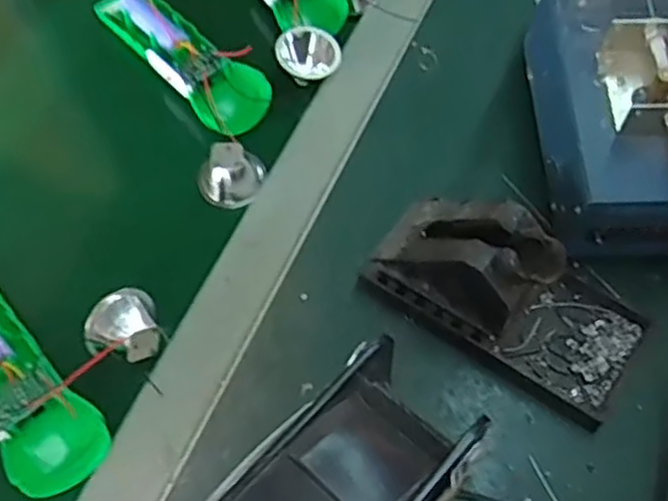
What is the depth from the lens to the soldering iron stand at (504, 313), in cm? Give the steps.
Opposite edges: (400, 219), (628, 365)
Physical size across the view ≈ 15.3 cm
Size in pixels = sqrt((628 - 400)^2 + (365 - 219)^2) = 271 px
Focal length ≈ 720 px
Distance from the camera = focal length * physical size / size in pixels = 720 * 15.3 / 271 = 40.6 cm
